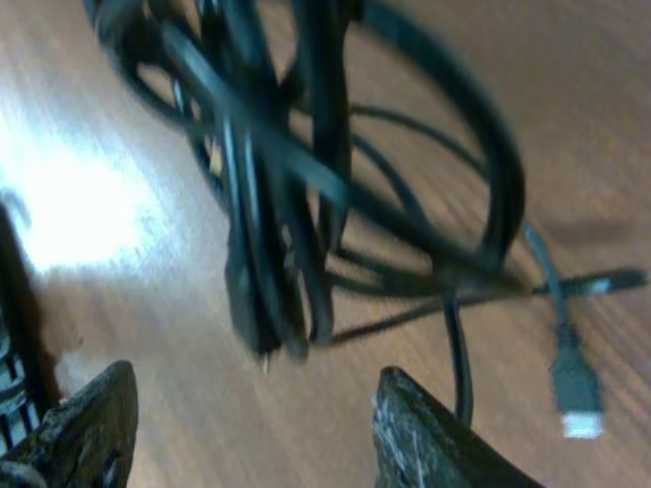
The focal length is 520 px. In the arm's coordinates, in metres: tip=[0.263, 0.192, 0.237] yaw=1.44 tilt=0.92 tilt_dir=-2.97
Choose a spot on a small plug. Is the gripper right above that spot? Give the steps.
Small plug: at (575, 379)
Spot straight below the gripper: (410, 428)
Offset right in the picture: about 0.092 m
Offset up in the picture: about 0.025 m
Picture right, in the arm's axes = (cos(yaw), sin(yaw)) = (cos(1.44), sin(1.44)) = (0.130, 0.991)
Picture up, in the arm's axes = (-sin(yaw), cos(yaw)) = (-0.991, 0.130)
Move = offset right * picture right + offset up * picture up = 0.092 * (0.130, 0.991) + 0.025 * (-0.991, 0.130) = (-0.013, 0.094) m
Target = tip + move = (0.263, 0.192) + (-0.013, 0.094) = (0.250, 0.286) m
Distance to move = sqrt((-0.013)^2 + 0.094^2) = 0.095 m
Lined up (within 0.02 m)? 0.095 >= 0.02, so no
